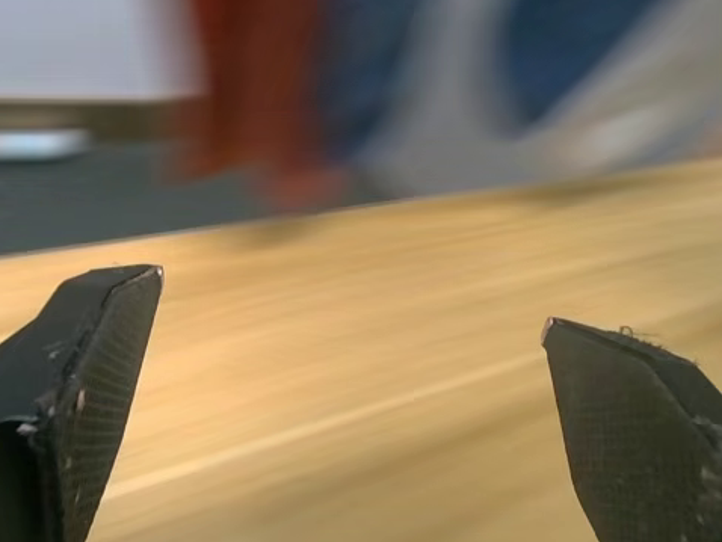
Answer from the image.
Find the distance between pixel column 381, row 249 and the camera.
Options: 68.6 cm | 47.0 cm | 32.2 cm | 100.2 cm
32.2 cm
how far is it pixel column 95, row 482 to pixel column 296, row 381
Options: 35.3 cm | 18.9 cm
18.9 cm
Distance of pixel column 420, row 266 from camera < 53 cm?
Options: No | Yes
Yes
